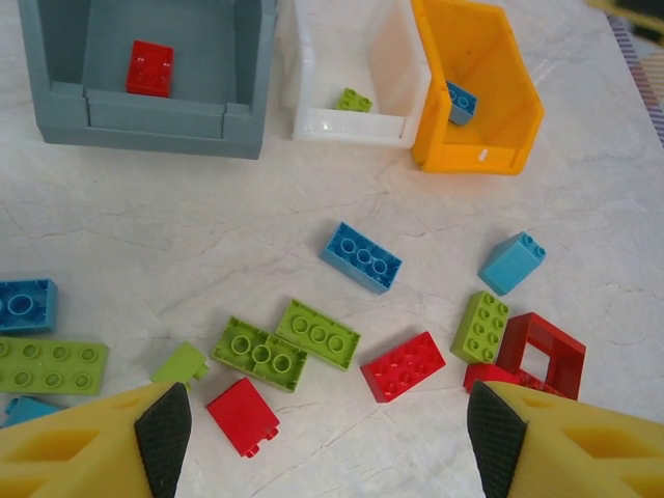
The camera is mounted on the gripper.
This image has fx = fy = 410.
Which one is closer up, point <269, 140> or point <86, 173>?

point <86, 173>

Which one is closer up, point <36, 64> or point <125, 154>?

point <36, 64>

Roughly how far is point <86, 173> from point <125, 154> in the actual scene? (Unit: cm) Round it.

3

What is the distance between point <269, 140> and point <36, 64>, measured point to point? (Unit: cm) Round it.

18

I need the actual distance from point <224, 214> to point <417, 54>, not the on-screen one. (Unit: cm) Round it.

23

Tell me how far into the scene point <224, 214> sits, measured from the camera. (Unit: cm) Round it.

34

